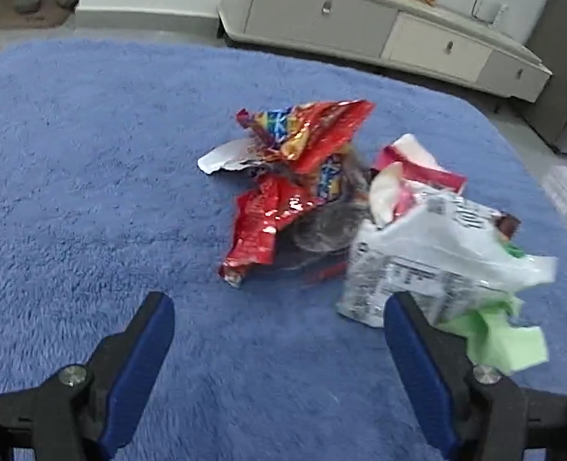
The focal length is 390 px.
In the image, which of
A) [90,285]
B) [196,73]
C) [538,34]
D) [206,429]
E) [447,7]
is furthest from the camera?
[538,34]

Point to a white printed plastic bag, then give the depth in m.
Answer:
(419, 262), 0.183 m

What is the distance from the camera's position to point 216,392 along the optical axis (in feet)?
0.53

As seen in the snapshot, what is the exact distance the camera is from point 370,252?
0.604 feet

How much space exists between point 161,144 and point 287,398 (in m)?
0.18

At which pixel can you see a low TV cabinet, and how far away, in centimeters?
(381, 20), 133.0 centimeters

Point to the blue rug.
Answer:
[45,211]

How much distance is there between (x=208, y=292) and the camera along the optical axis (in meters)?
0.19

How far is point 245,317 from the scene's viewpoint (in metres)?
0.19

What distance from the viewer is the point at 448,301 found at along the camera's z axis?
7.29 inches

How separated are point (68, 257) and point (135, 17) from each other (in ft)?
5.09

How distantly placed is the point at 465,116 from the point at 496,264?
0.34 meters

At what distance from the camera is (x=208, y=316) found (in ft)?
0.60

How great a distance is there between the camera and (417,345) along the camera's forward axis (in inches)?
3.62

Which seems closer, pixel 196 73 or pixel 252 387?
pixel 252 387

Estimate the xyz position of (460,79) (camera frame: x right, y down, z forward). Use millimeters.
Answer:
(873, -721, 1660)

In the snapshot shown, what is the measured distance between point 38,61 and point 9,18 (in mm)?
1626

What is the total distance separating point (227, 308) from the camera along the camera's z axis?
0.19 meters

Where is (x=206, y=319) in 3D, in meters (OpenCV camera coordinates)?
(-0.037, 0.043, 0.183)

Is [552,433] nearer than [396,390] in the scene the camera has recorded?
Yes
